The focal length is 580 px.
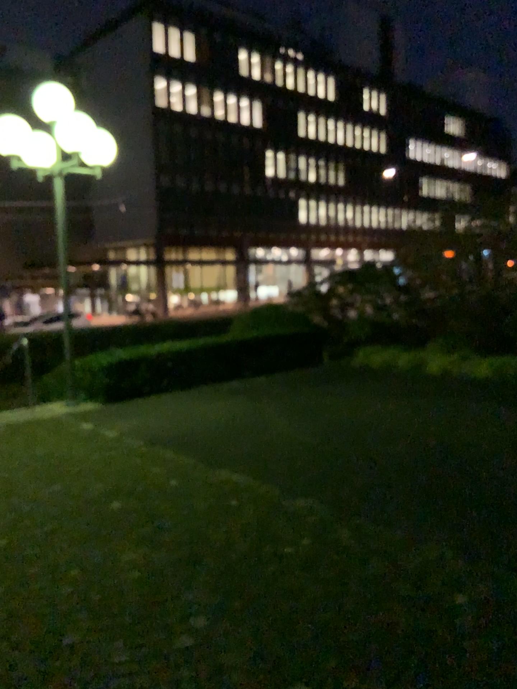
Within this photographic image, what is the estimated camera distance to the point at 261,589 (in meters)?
2.97

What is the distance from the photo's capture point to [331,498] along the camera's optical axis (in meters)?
4.22

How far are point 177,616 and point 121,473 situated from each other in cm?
227

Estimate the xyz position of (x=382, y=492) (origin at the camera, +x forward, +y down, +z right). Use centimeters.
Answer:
(428, 114, 92)

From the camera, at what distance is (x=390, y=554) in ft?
10.9

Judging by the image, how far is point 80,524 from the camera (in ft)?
12.6

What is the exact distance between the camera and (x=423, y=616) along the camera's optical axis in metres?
2.69

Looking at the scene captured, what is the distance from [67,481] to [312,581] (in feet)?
8.17

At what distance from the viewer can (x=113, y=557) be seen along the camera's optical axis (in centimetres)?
337

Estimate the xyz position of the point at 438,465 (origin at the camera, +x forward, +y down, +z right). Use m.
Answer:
(4.82, 1.06, 1.50)

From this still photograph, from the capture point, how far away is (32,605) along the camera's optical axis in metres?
2.89

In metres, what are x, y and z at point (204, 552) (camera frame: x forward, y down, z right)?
(3.42, 1.26, -0.31)

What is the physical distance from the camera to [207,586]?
3016 millimetres

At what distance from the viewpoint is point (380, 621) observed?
8.73ft
